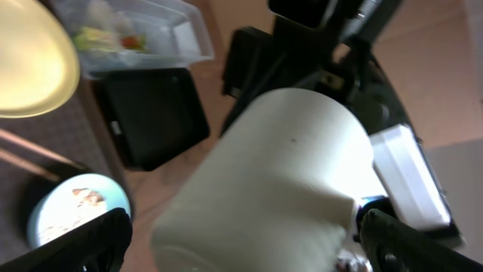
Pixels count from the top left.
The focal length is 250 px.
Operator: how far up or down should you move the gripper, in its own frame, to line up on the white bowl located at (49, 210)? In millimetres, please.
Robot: 149 mm down
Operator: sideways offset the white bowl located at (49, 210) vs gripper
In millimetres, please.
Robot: 247 mm left
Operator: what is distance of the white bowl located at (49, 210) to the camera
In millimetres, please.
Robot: 310 mm
